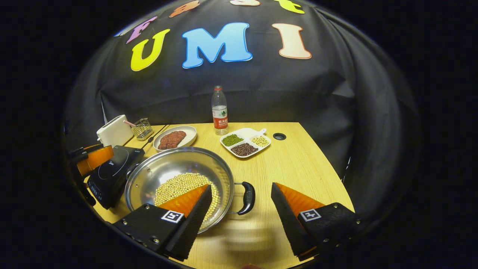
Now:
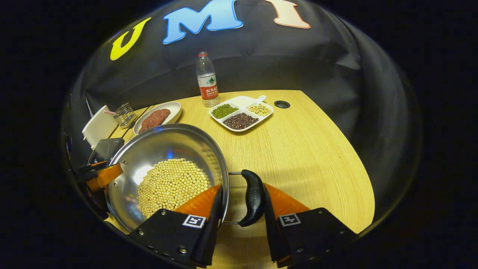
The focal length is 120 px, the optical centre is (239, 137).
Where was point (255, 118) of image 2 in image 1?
[256, 148]
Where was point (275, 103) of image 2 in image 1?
[274, 135]
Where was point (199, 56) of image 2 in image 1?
[215, 89]
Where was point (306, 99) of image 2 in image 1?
[301, 131]
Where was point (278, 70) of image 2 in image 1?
[279, 104]
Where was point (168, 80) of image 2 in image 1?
[185, 105]
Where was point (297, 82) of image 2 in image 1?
[295, 114]
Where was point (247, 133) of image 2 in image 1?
[248, 159]
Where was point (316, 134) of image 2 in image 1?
[303, 161]
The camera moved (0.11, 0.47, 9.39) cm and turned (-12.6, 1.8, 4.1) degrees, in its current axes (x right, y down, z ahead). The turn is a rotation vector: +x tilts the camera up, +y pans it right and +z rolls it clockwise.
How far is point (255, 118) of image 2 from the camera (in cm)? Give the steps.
Same point in image 1: (256, 148)
Lens distortion: small
Without the rotation = (256, 148) rotated by (12.6, -1.8, -4.1) degrees = (252, 120)
Disparity in x = 252 − 255 = -3 px, too small to triangulate
Depth ≈ 31.2 cm
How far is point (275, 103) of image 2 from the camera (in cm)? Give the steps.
Same point in image 1: (274, 135)
Lens distortion: too large to triangulate
Depth ≈ 38.6 cm
